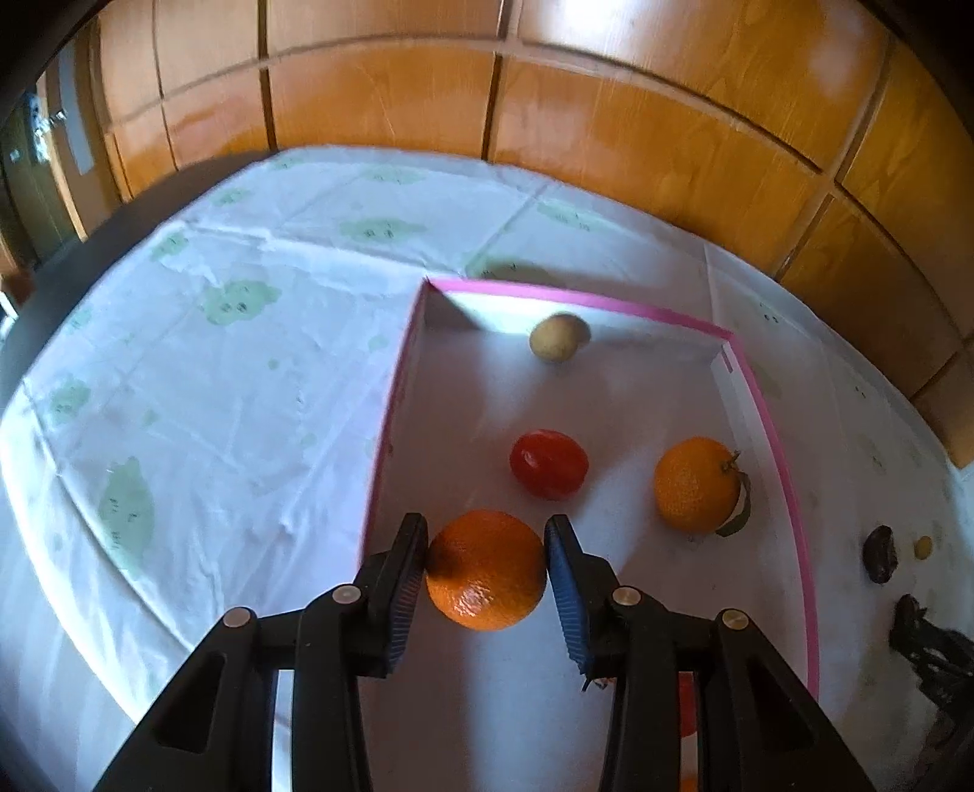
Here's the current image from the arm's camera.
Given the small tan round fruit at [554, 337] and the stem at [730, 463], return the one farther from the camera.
The small tan round fruit
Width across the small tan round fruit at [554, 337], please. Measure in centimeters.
2.3cm
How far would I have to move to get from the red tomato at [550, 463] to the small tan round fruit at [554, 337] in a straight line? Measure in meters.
0.072m
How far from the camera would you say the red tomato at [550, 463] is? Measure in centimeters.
13.8cm
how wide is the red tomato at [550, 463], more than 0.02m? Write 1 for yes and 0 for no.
1
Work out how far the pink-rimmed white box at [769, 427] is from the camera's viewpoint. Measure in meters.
0.157m
